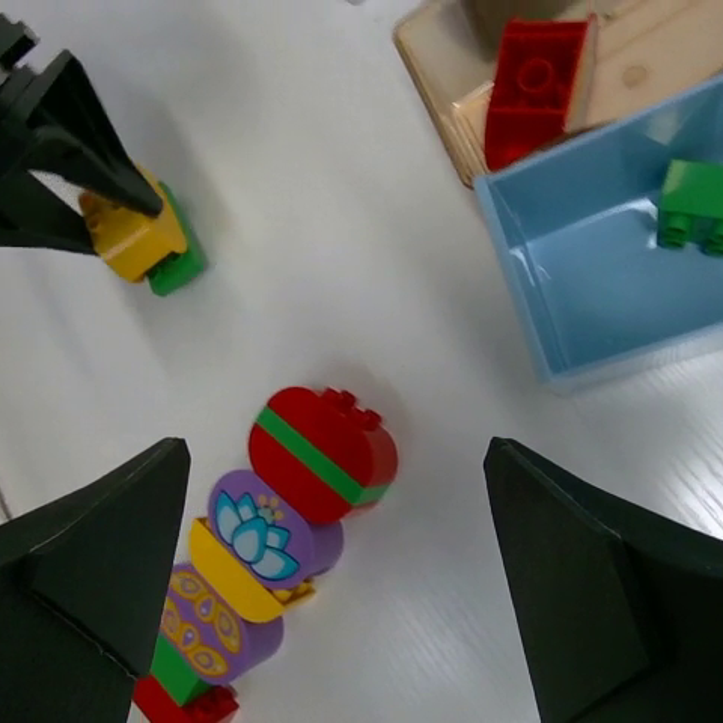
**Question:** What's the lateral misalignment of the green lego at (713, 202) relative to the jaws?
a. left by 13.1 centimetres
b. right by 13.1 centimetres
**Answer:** b

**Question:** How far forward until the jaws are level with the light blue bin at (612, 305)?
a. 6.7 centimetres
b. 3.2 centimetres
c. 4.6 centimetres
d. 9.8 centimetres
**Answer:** d

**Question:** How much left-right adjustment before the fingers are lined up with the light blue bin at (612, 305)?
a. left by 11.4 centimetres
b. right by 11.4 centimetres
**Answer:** b

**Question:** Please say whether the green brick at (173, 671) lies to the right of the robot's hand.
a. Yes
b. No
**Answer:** b

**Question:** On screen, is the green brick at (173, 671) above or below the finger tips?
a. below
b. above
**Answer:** a

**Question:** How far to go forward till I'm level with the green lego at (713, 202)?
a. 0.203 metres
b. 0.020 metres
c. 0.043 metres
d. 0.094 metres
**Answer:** d

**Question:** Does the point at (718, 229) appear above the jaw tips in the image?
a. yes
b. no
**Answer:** a

